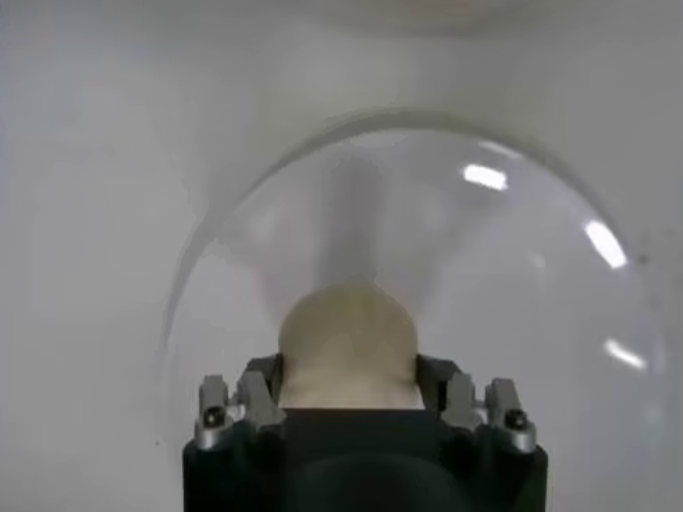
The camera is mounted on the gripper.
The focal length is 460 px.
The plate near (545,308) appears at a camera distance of thirty-one centimetres.
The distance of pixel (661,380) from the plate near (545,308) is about nine centimetres.
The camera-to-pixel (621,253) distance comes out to thirty centimetres.
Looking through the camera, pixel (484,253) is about thirty-one centimetres away.
